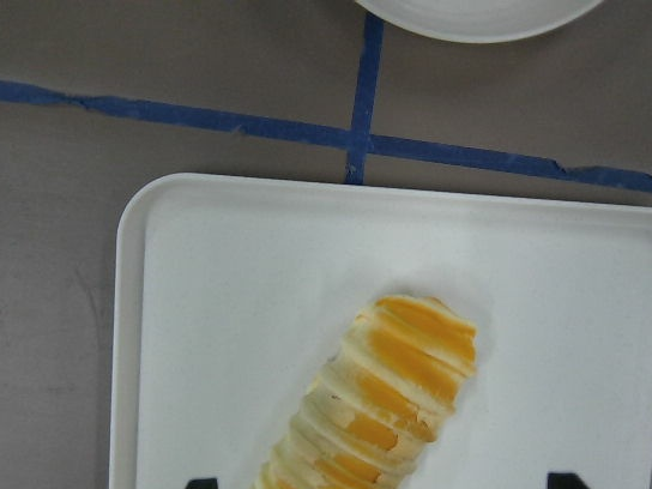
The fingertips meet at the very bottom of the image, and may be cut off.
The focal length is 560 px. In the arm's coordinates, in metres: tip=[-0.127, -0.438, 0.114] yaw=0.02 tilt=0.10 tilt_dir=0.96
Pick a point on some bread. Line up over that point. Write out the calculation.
Bread: pixel (379, 400)
Going straight down, the gripper lands at: (351, 404)
Gap right in the picture ≈ 0.012 m
Gap up in the picture ≈ 0.002 m
Picture right, in the arm's axes = (cos(yaw), sin(yaw)) = (cos(0.02), sin(0.02)) = (1.000, 0.020)
Picture up, in the arm's axes = (-sin(yaw), cos(yaw)) = (-0.020, 1.000)
Move = gap right · picture right + gap up · picture up = 0.012 · (1.000, 0.020) + 0.002 · (-0.020, 1.000) = (0.012, 0.002) m
Target = tip + move = (-0.127, -0.438) + (0.012, 0.002) = (-0.115, -0.436) m
Length of the move = √(0.012² + 0.002²) = 0.012 m
Lined up before the move (within 0.02 m)? 0.012 < 0.02, so yes
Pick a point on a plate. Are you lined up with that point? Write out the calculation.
Plate: pixel (246, 275)
Going straight down, the gripper lands at: (351, 404)
Gap right in the picture ≈ -0.052 m
Gap up in the picture ≈ 0.062 m
Picture right, in the arm's axes = (cos(yaw), sin(yaw)) = (cos(0.02), sin(0.02)) = (1.000, 0.020)
Picture up, in the arm's axes = (-sin(yaw), cos(yaw)) = (-0.020, 1.000)
Move = gap right · picture right + gap up · picture up = -0.052 · (1.000, 0.020) + 0.062 · (-0.020, 1.000) = (-0.053, 0.061) m
Target = tip + move = (-0.127, -0.438) + (-0.053, 0.061) = (-0.180, -0.377) m
Length of the move = √((-0.053)² + 0.061²) = 0.081 m
Lined up (within 0.02 m)? 0.081 ≥ 0.02, so no
